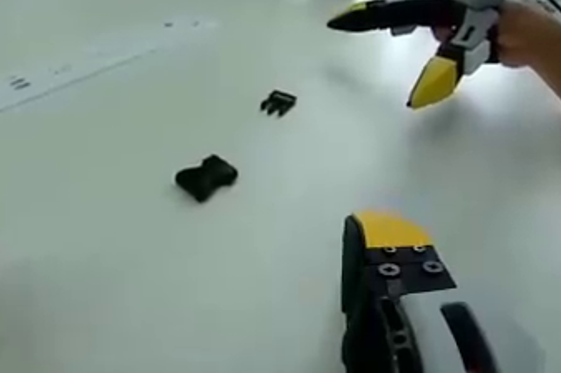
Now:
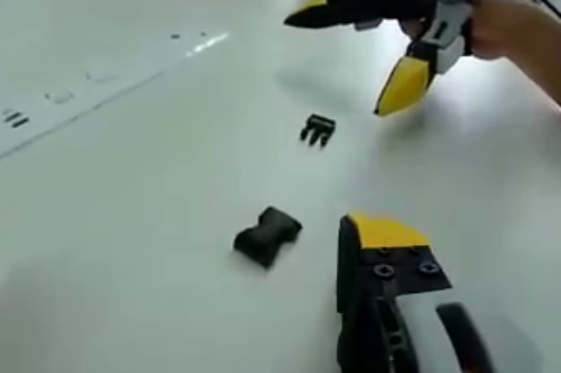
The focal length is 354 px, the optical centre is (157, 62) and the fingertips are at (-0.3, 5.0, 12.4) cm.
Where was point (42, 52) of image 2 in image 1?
[52, 32]
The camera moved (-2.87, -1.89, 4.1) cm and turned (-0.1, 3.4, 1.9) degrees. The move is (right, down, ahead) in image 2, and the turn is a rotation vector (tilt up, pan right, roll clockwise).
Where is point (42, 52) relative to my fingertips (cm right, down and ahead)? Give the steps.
Match in image 1: (52, 32)
Lens distortion: too large to triangulate
Depth ≈ 34.5 cm
Right of the camera ≈ -11.6 cm
Down from the camera ≈ -1.0 cm
Offset = (right, down, depth) - fingertips = (-11.6, -1.0, 34.5) - (-0.3, 5.0, 12.4) = (-11.3, -6.0, 22.1) cm
Between the fingers? no
